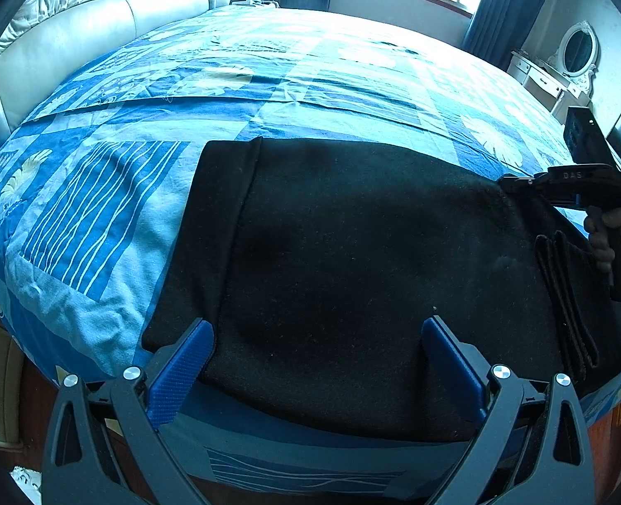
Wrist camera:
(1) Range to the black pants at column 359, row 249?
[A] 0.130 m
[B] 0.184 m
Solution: [A]
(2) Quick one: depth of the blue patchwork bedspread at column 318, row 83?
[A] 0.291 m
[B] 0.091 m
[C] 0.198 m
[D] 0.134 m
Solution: [A]
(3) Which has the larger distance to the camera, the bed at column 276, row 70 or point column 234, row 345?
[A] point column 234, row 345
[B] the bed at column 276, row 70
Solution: [B]
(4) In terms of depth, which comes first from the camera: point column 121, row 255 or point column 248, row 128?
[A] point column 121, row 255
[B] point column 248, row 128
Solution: [A]
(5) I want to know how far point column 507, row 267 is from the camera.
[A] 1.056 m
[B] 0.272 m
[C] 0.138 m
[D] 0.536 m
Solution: [C]
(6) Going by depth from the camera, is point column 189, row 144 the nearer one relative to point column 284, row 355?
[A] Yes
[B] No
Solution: [B]
